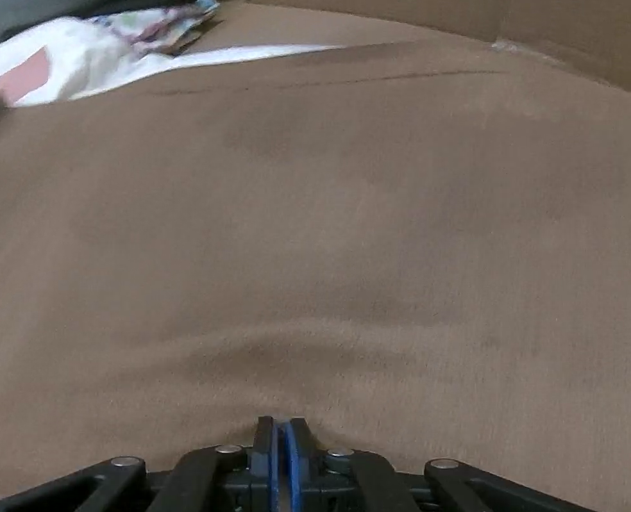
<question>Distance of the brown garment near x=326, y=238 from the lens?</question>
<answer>Its depth is about 8.0 inches.</answer>
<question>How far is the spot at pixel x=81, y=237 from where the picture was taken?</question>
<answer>Roughly 9.0 inches.</answer>
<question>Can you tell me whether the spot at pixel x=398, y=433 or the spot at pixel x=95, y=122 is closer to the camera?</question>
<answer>The spot at pixel x=398, y=433, by the look of it.</answer>
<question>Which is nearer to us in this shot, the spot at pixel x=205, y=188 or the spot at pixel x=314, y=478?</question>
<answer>Pretty sure it's the spot at pixel x=314, y=478.</answer>
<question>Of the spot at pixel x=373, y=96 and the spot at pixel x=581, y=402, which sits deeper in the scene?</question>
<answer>The spot at pixel x=373, y=96 is the farther one.</answer>
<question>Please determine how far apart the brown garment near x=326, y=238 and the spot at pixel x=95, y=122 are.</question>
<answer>The distance is about 7.4 inches.</answer>
